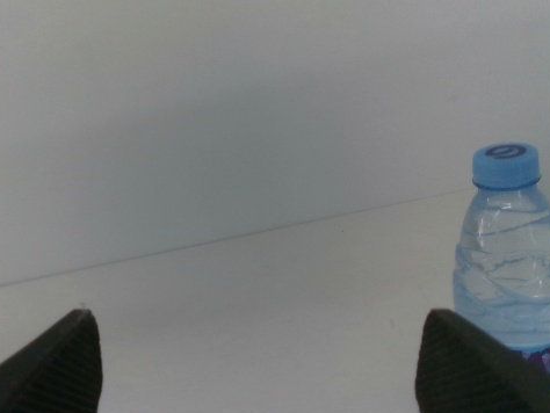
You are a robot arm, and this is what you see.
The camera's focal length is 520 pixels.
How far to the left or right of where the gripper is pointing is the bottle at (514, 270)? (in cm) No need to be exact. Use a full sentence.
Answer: The TCP must translate sideways to align with the bottle at (514, 270), by 14 cm to the right.
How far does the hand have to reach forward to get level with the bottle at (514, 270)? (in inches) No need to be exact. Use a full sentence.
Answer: Along the gripper's pointing direction, the bottle at (514, 270) lies ahead of the fingertips by 6 in.
